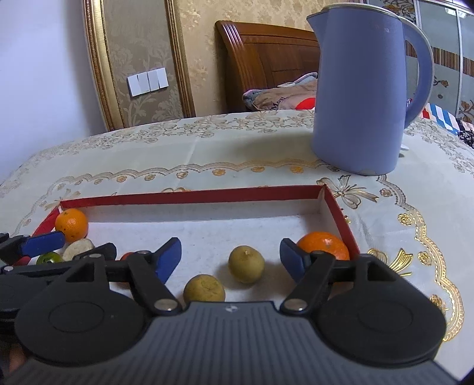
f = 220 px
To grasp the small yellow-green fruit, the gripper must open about 1.1in.
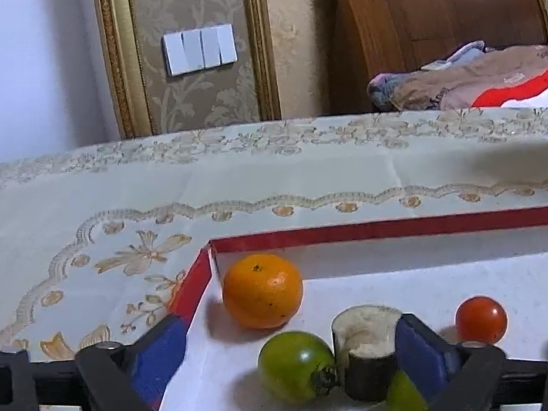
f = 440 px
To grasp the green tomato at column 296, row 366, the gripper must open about 1.3in.
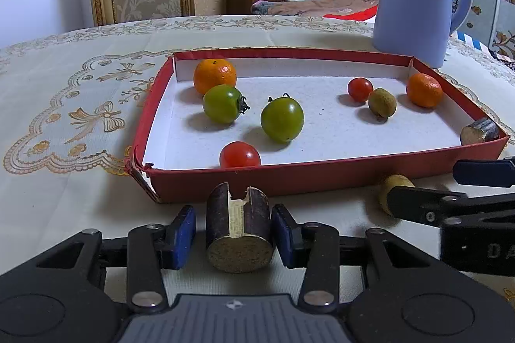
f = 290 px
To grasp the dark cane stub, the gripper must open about 1.2in.
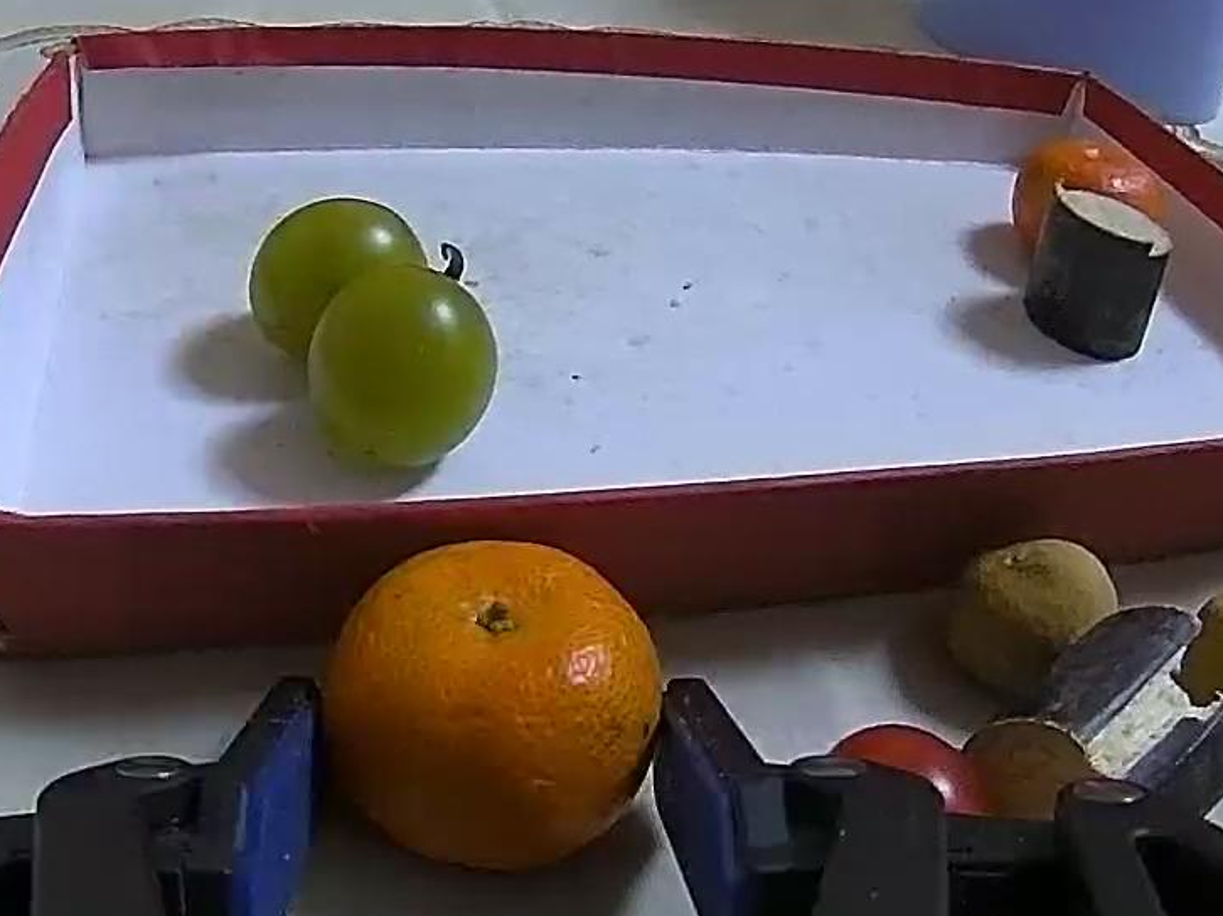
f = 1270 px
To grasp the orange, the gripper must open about 1.6in.
